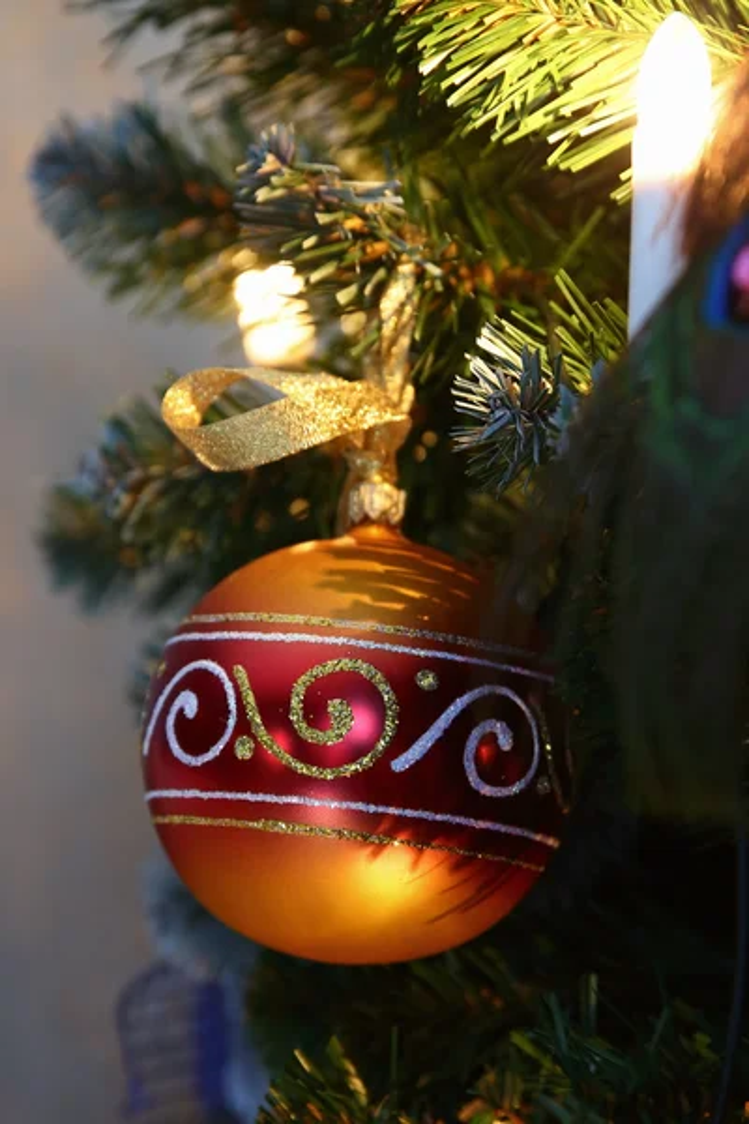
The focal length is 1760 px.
Question: Would you say the gold ribbon located at (274, 414) sits under 81 cm away from the camera?
A) No
B) Yes
Answer: B)

Question: What depth would a depth sensor at the camera report for the ornament hanging loop located at (388, 437)?
A) 37 cm
B) 22 cm
Answer: A)

Question: Is the camera closer to the red and gold ornament located at (351, 725) than to pixel (197, 223)?
A) No
B) Yes
Answer: B)

Question: Would you say pixel (205, 680) sits under 20 cm away from the camera?
A) No
B) Yes
Answer: A)

Question: Pixel (500, 21) — depth?
A) 34 cm
B) 53 cm
Answer: A)

Question: How far off is pixel (298, 928) from whoever took this picture?
A) 9 cm
B) 17 cm
C) 34 cm
D) 5 cm
Answer: C)

